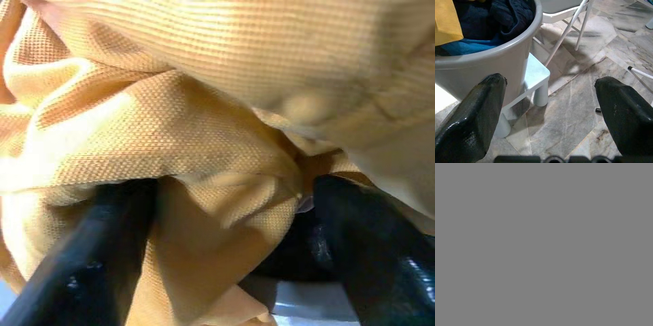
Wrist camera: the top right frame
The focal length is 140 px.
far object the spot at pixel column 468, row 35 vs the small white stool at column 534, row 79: the small white stool at column 534, row 79
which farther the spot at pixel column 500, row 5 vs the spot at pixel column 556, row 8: the spot at pixel column 556, row 8
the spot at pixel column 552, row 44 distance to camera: 1115 mm
